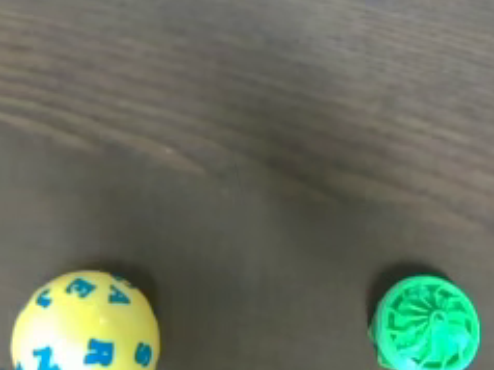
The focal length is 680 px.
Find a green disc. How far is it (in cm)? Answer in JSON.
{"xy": [424, 323], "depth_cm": 32.7}
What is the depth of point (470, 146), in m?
0.40
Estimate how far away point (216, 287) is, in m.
0.36
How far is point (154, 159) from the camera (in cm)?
37.8
